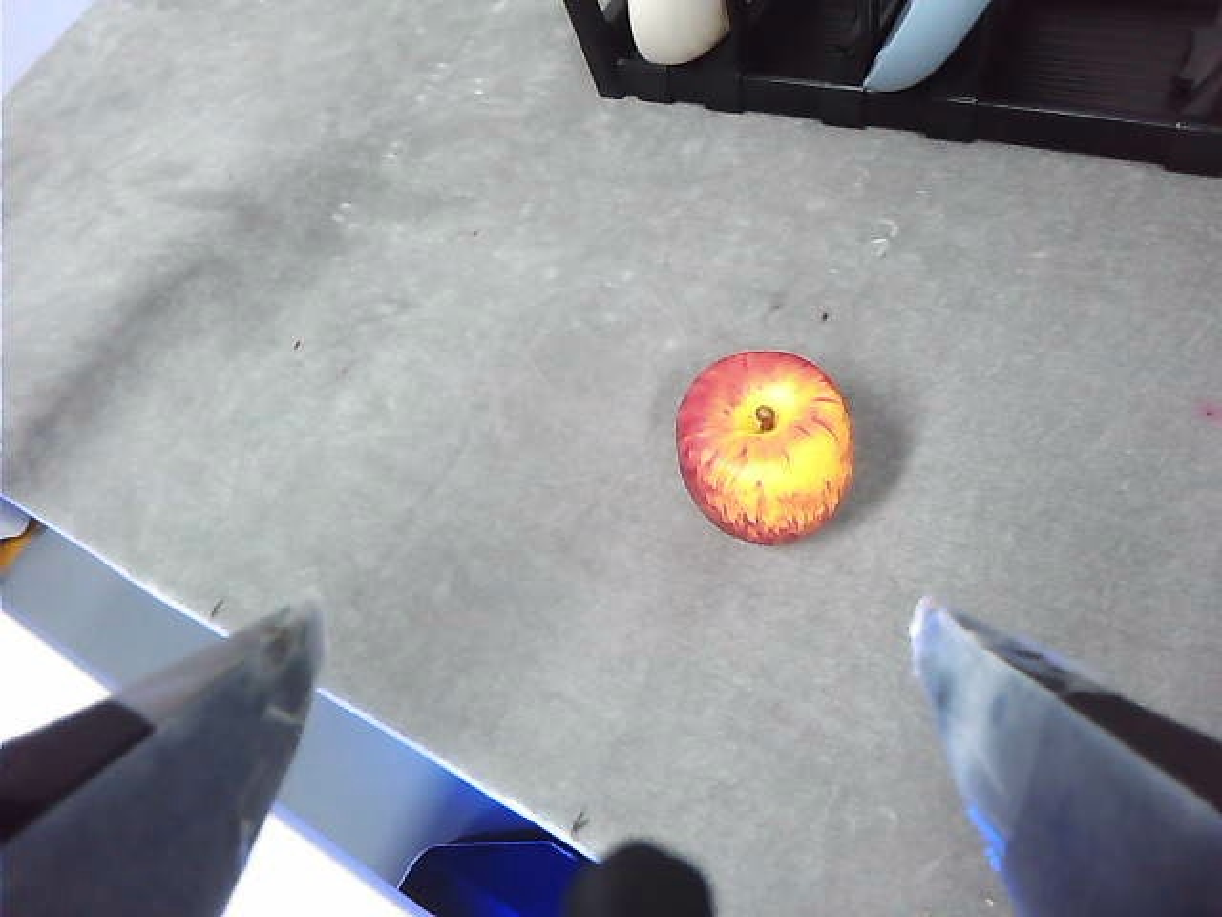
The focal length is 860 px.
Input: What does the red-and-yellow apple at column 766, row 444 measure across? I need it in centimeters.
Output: 6.6 cm
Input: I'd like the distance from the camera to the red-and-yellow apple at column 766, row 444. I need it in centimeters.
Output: 31.5 cm
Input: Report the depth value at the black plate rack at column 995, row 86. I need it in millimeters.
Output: 429 mm
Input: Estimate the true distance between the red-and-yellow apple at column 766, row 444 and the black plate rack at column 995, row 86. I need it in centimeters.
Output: 25.0 cm
